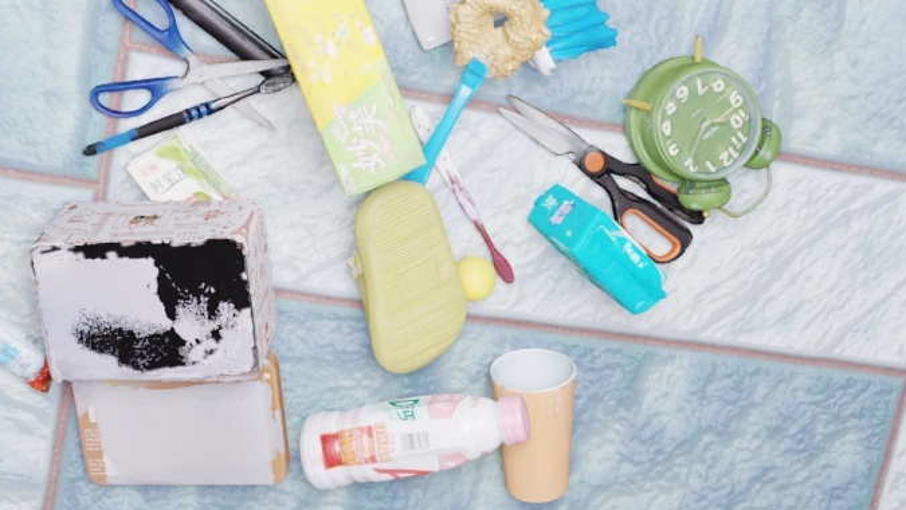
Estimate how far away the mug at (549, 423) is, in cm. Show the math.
Opposite edges: (533, 348), (533, 503)
True span parallel to the image plane ≈ 14.2 cm
Span in pixels = 503 - 348 = 155 px
Focal length ≈ 1230 px
Distance from the camera = focal length · true span / span in pixels = 1230 · 14.2 / 155 = 112.7 cm
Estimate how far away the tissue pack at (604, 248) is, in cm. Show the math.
Opposite edges: (541, 194), (658, 301)
True span parallel to the image plane ≈ 13.8 cm
Span in pixels = √((658 - 541)² + (301 - 194)²) = 159 px
Distance from the camera = focal length · true span / span in pixels = 1230 · 13.8 / 159 = 106.8 cm
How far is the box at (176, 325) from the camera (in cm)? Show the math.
Opposite edges: (160, 202), (160, 484)
True span parallel to the image plane ≈ 23.2 cm
Span in pixels = 484 - 202 = 282 px
Distance from the camera = focal length · true span / span in pixels = 1230 · 23.2 / 282 = 101.2 cm
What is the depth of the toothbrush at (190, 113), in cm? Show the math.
Opposite edges: (86, 156), (292, 76)
True span parallel to the image plane ≈ 18.1 cm
Span in pixels = √((292 - 86)² + (156 - 76)²) = 221 px
Distance from the camera = focal length · true span / span in pixels = 1230 · 18.1 / 221 = 100.7 cm
